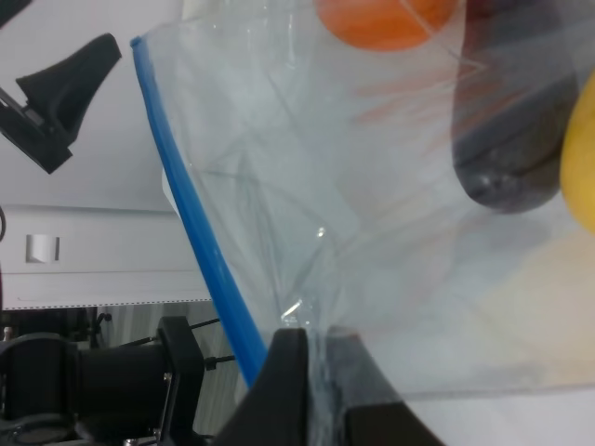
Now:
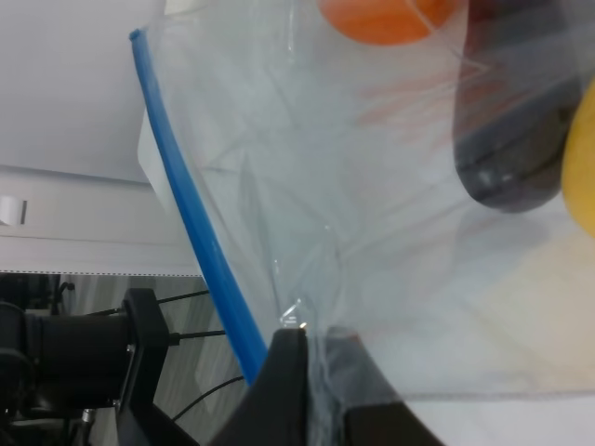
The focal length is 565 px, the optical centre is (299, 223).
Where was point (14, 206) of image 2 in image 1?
[47, 244]
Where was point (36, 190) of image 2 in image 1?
[68, 227]
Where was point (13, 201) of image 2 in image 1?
[46, 238]
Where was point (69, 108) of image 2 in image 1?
[94, 144]
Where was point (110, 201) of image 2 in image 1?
[139, 231]
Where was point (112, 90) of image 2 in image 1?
[134, 124]
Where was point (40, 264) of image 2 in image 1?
[76, 298]
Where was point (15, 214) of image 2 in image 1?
[49, 251]
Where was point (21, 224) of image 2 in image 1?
[55, 260]
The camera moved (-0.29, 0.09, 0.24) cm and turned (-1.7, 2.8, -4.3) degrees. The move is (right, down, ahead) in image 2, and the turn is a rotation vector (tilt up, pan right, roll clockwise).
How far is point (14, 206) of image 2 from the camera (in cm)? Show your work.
Match in image 1: (47, 244)
Lens distortion: small
Without the rotation = (47, 244) rotated by (1.7, -2.8, 4.3) degrees = (13, 207)
Disparity in x = 13 − 14 = -1 px, too small to triangulate
Estimated depth ≈ 139.2 cm
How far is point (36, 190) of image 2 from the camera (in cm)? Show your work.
Match in image 1: (68, 227)
Lens distortion: small
Without the rotation = (68, 227) rotated by (1.7, -2.8, 4.3) degrees = (36, 191)
Disparity in y = 191 − 190 = 1 px, too small to triangulate
Estimated depth ≈ 135.9 cm
